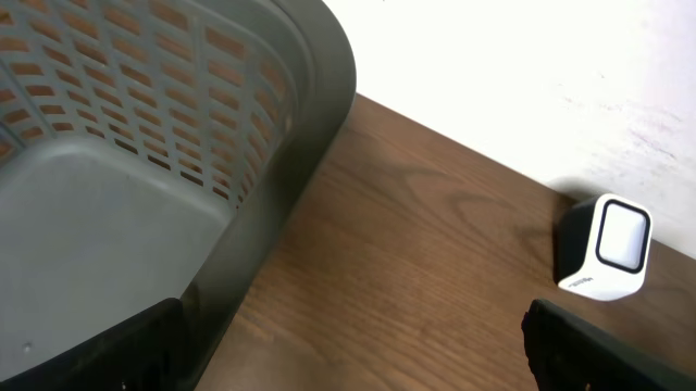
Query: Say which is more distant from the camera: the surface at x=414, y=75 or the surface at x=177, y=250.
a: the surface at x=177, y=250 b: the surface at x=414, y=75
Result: b
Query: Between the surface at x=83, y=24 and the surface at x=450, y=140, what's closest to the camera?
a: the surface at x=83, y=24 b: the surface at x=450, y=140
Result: a
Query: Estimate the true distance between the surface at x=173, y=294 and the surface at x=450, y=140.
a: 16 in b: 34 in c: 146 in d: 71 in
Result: a
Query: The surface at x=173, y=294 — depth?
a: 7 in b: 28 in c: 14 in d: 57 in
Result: c
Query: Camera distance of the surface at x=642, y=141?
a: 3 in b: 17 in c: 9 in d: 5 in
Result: b
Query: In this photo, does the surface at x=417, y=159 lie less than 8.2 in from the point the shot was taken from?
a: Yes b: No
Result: b
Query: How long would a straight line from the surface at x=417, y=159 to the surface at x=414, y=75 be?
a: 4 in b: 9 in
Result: a
